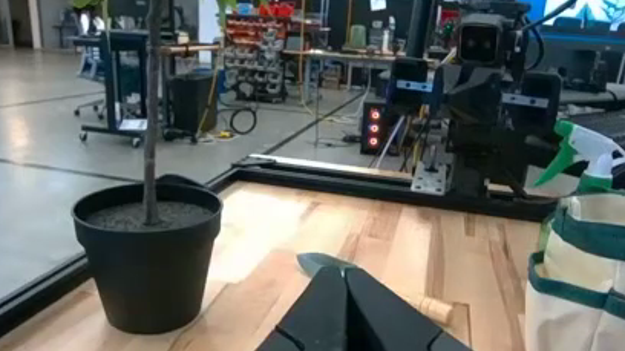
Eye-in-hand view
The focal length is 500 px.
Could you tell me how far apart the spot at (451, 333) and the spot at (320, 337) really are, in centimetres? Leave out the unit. 37.2
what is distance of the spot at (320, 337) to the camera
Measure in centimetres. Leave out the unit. 7.1
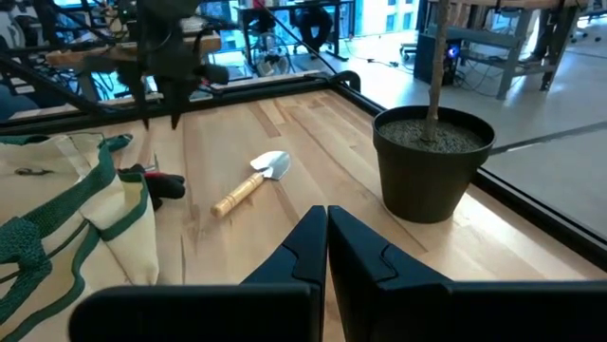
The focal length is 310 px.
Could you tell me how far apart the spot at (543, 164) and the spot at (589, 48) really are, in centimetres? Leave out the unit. 311.6
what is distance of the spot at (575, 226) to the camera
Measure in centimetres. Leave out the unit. 30.6
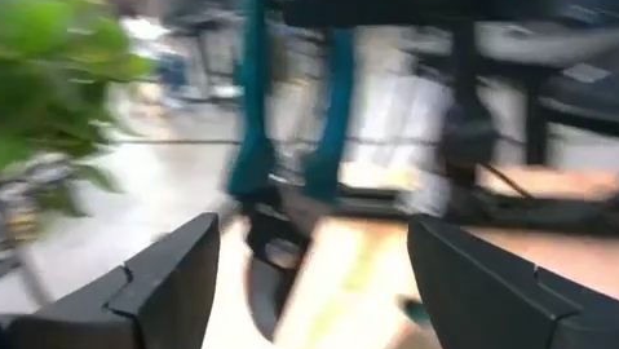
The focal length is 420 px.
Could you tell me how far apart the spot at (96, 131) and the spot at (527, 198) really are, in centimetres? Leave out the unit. 57.0
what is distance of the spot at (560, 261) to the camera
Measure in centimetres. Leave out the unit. 52.6
